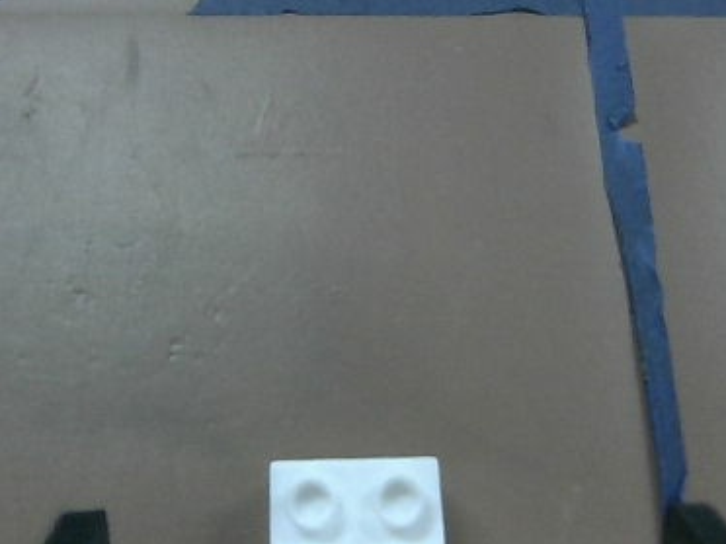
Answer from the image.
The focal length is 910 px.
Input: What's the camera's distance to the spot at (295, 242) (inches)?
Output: ~8.3 inches
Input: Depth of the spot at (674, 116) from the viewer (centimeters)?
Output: ~22.4 centimeters
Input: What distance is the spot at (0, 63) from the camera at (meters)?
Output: ~0.225 meters
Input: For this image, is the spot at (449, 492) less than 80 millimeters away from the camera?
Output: no
